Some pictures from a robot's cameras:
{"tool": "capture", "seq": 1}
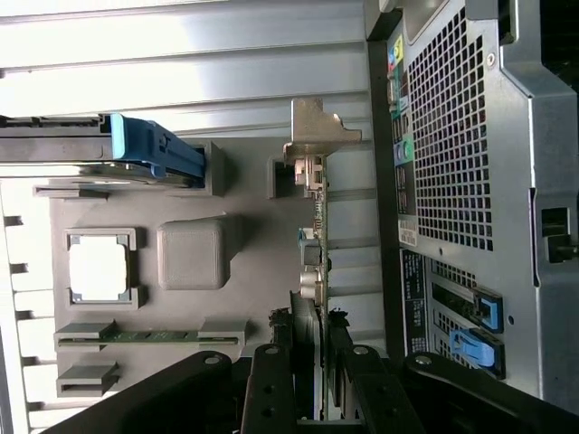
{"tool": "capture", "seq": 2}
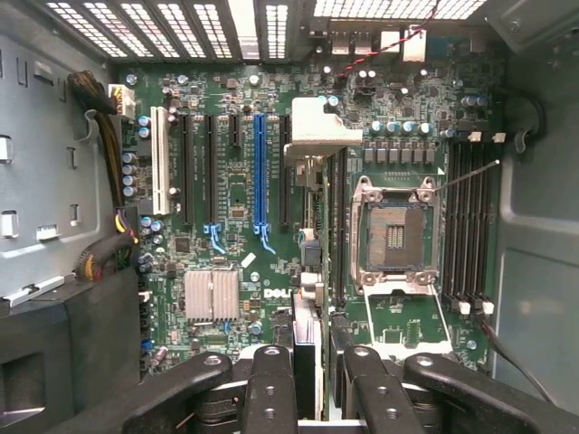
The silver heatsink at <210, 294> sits thirty centimetres from the camera.
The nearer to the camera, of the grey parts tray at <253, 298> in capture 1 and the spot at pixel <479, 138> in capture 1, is the spot at pixel <479, 138> in capture 1.
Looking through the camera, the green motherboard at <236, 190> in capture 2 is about thirty centimetres away.
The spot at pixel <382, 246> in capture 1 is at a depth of twenty-eight centimetres.
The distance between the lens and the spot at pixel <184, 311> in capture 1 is twenty-nine centimetres.
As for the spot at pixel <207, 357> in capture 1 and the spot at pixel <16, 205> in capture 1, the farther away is the spot at pixel <16, 205> in capture 1.
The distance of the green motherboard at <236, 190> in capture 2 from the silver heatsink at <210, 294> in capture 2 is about nine centimetres.
